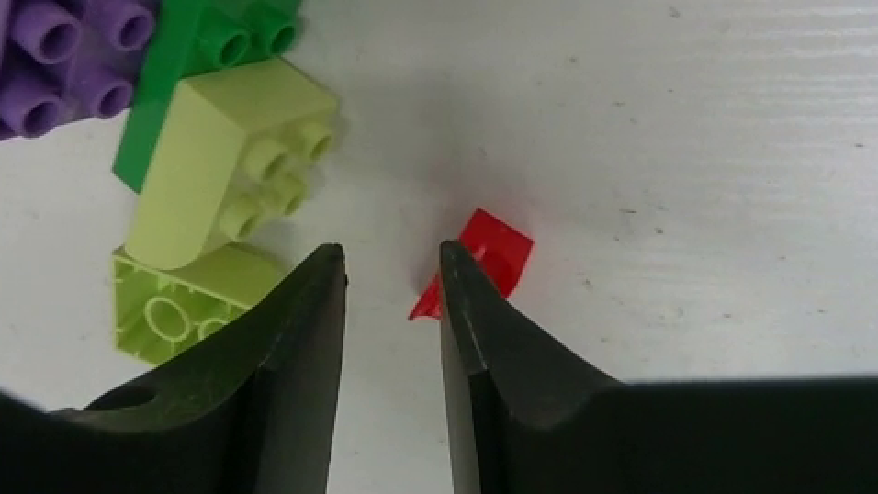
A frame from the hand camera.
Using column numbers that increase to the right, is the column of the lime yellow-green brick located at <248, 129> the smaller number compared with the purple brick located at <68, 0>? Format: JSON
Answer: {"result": "no"}
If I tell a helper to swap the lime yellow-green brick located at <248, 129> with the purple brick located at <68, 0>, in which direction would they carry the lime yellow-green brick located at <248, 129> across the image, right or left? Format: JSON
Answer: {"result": "left"}
